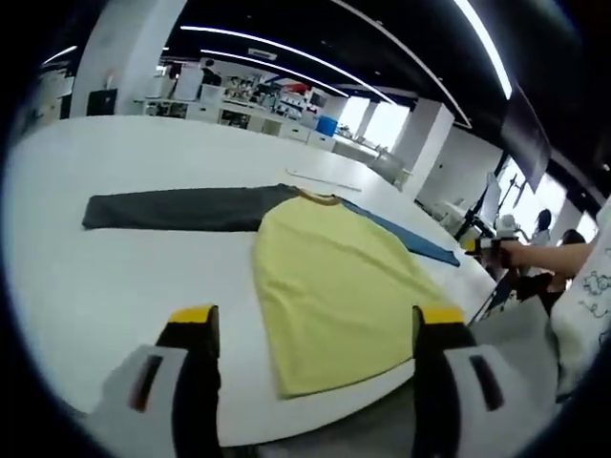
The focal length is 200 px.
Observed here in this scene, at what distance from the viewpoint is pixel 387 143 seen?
226.73 inches

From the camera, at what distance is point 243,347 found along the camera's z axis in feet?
0.503

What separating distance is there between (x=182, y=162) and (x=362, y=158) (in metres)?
3.168

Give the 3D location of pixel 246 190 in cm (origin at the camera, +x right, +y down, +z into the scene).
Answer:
(-14.2, -7.1, 40.4)

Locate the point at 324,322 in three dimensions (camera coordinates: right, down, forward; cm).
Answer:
(1.2, 11.3, 21.3)

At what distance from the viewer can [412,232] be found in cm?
58.9

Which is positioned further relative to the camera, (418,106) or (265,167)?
(418,106)

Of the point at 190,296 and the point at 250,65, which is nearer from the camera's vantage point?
the point at 190,296

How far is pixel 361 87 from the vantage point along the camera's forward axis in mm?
5860

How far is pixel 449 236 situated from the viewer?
2.543 ft

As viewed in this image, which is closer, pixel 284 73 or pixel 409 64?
pixel 409 64

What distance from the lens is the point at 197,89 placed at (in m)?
1.592

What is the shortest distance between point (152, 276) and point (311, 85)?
7881 mm

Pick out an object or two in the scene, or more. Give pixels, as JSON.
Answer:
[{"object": "white bench", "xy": [115, 277]}]

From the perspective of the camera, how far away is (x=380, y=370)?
17.4 centimetres

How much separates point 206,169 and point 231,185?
9.8 cm

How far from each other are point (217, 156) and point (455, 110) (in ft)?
17.468

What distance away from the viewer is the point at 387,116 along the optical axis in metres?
5.775
